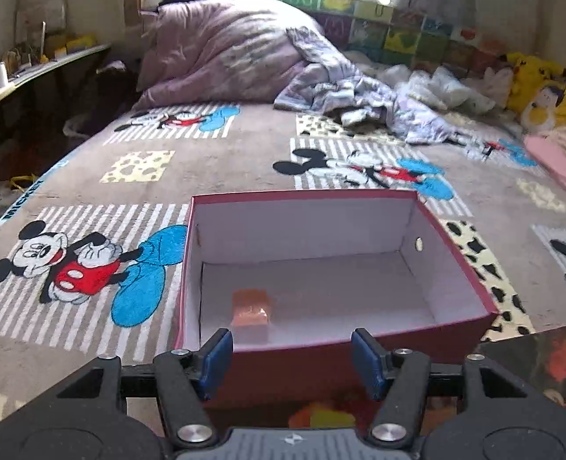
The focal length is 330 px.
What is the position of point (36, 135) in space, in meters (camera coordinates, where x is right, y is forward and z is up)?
(-1.412, 1.455, 0.572)

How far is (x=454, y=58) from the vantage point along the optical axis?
1.397m

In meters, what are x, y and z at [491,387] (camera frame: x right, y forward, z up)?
(0.057, 0.070, -0.042)

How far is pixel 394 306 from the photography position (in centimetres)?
37.6

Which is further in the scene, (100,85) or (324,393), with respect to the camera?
(100,85)

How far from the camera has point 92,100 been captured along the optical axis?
4.749ft

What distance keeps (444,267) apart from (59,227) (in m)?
0.580

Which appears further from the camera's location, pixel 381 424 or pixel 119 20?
pixel 119 20

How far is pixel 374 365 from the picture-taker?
0.328 feet

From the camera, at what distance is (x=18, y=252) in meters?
0.419

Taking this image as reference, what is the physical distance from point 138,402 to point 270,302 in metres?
0.185

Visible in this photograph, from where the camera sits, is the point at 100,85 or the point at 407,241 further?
the point at 100,85

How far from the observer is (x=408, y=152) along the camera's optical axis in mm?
765

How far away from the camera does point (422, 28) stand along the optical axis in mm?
1300

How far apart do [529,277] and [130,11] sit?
1.842 metres

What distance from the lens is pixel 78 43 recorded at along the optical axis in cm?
122.3

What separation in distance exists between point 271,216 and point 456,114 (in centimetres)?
113.1

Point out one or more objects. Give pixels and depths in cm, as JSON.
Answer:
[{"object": "dark printed box lid", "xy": [560, 382], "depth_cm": 25.0}]
